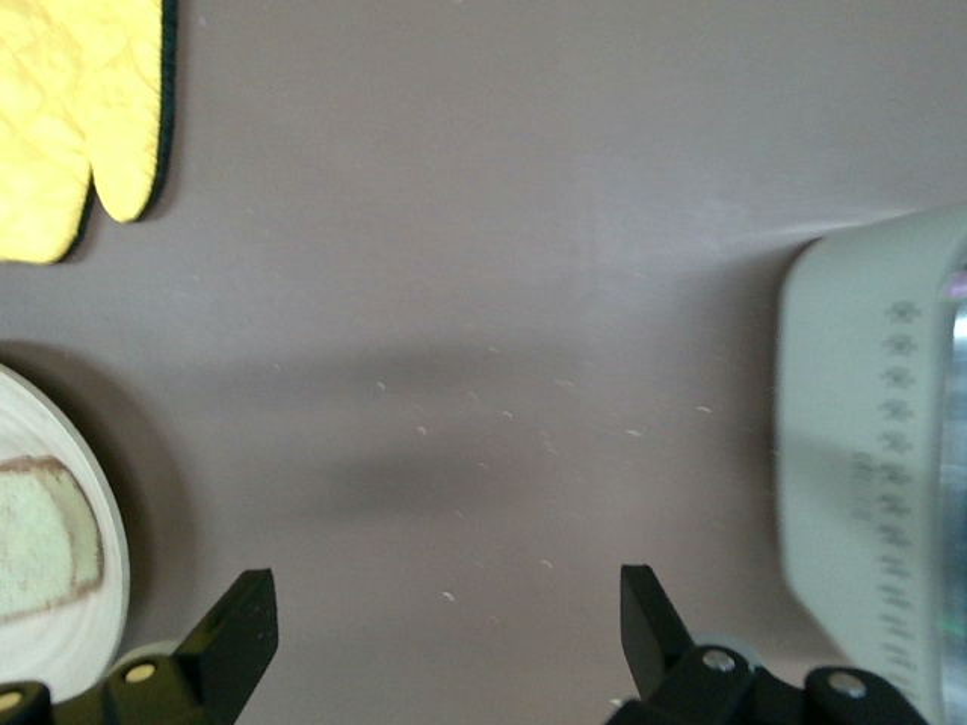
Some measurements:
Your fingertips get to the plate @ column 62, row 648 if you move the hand 295mm left, 175mm down and 242mm forward.
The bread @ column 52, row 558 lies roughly 368mm from the fingertips.
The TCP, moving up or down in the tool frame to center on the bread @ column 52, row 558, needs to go 96mm down.
